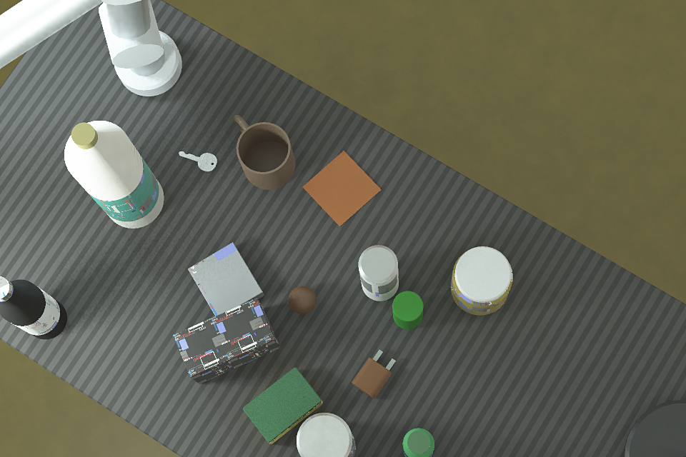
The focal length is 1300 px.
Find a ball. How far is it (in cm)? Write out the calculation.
Position in the image: (302, 300)
Endpoints: (289, 300), (316, 300)
Size in pixels = 316 − 289 = 27 px
Actual size ≈ 3.8 cm
Distance = focal length × actual size ÷ size in pixels = 1300 × 3.8 ÷ 27 = 183.0 cm
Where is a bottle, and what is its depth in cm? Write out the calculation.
Position in the image: (113, 173)
Endpoints: (90, 194), (137, 152)
Size in pixels = √((137 − 90)² + (194 − 152)²) = 63 px
Actual size ≈ 8.5 cm
Distance = focal length × actual size ÷ size in pixels = 1300 × 8.5 ÷ 63 = 175.4 cm
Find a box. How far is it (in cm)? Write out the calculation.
Position in the image: (226, 341)
Endpoints: (183, 360), (268, 322)
Size in pixels = √((268 − 183)² + (360 − 322)²) = 93 px
Actual size ≈ 12.6 cm
Distance = focal length × actual size ÷ size in pixels = 1300 × 12.6 ÷ 93 = 176.1 cm
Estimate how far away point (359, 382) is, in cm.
182.2
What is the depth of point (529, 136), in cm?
287.6
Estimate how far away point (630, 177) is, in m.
2.84
